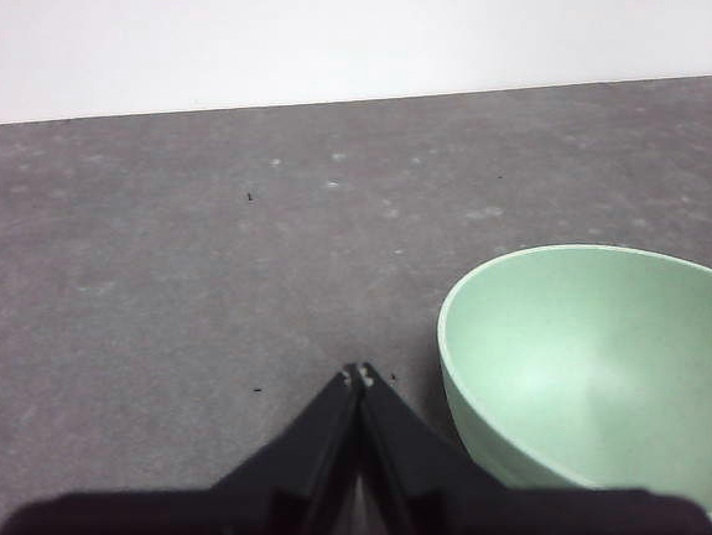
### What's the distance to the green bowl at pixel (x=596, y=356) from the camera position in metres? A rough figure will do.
Approximately 0.29 metres.

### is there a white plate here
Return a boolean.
False

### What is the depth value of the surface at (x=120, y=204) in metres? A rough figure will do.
Approximately 0.50 metres.

